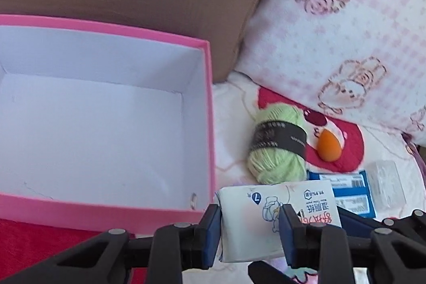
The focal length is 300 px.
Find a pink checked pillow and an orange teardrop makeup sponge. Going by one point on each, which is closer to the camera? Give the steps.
Pink checked pillow: pixel (387, 14), depth ≈ 38.3 cm
Orange teardrop makeup sponge: pixel (329, 146), depth ≈ 47.1 cm
Comparison: 38.3 < 47.1
Closer to the camera: pink checked pillow
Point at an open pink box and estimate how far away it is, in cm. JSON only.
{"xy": [94, 206], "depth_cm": 20.1}
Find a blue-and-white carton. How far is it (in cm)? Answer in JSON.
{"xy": [347, 189], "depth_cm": 44.7}
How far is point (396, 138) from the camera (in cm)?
60.9
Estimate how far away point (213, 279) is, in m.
0.321
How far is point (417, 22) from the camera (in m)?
0.396
